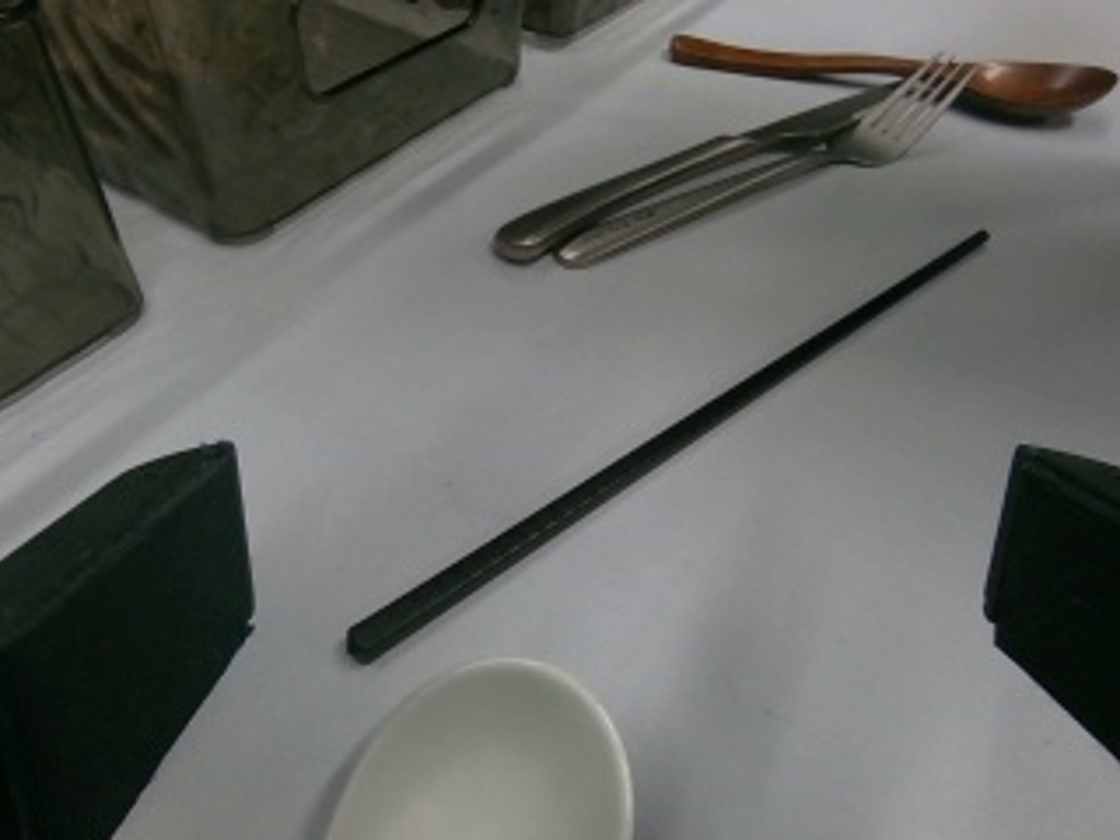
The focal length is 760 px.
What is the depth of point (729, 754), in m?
0.136
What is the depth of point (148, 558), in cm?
6.9
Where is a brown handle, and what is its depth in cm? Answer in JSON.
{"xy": [691, 50], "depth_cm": 32.2}
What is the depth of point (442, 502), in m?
0.166
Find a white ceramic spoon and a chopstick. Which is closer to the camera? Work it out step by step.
White ceramic spoon: at (495, 761), depth ≈ 12.7 cm
Chopstick: at (418, 607), depth ≈ 14.7 cm
Compare the depths: 12.7 < 14.7
Closer: white ceramic spoon
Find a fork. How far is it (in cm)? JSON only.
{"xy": [873, 145], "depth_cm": 28.6}
